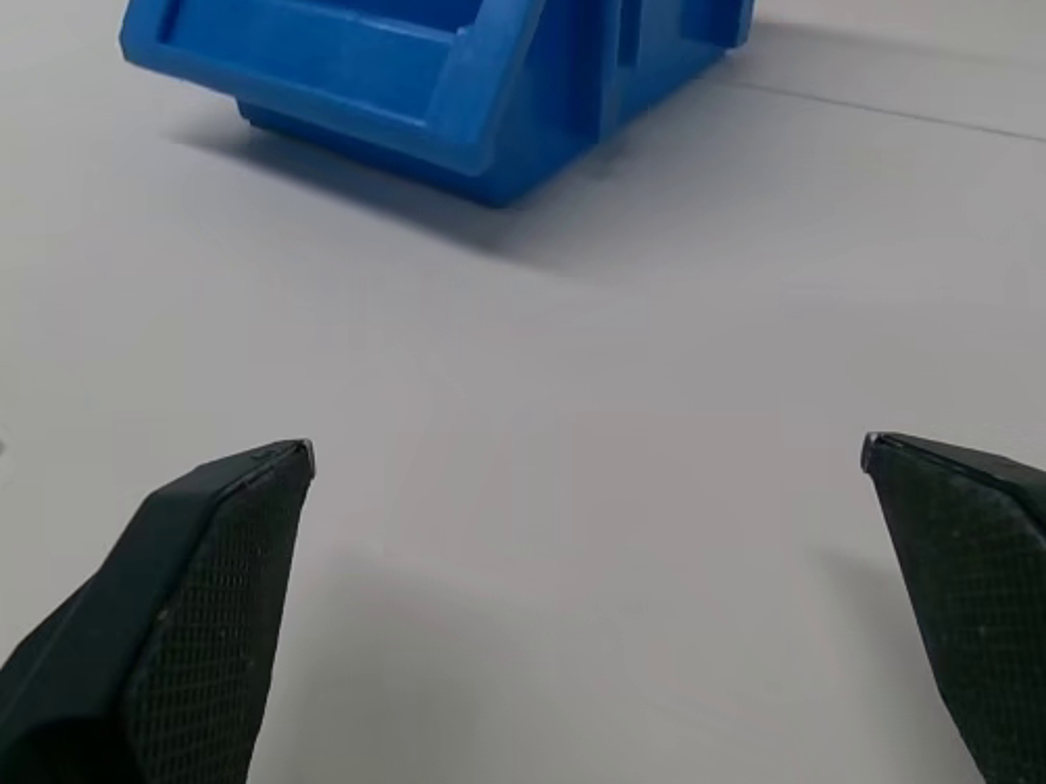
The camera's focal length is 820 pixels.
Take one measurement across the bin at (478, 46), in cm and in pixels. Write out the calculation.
True size ~ 17.2 cm
Edges: (123, 46), (734, 46)
Size in the image = 734 - 123 = 611 px
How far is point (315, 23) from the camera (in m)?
0.189
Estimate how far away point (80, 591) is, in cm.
6.6
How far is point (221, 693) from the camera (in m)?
0.071
